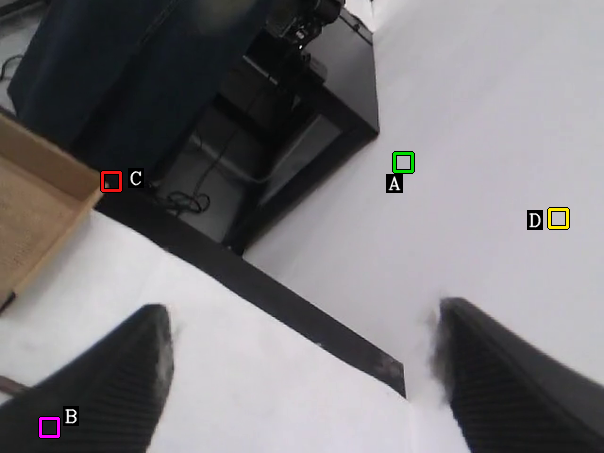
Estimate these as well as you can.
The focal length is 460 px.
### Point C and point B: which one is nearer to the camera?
Point B, it seems.

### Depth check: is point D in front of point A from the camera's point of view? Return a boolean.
true

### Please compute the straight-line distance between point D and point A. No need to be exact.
Straight line: 0.48 m.

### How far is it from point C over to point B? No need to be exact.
Around 0.49 m.

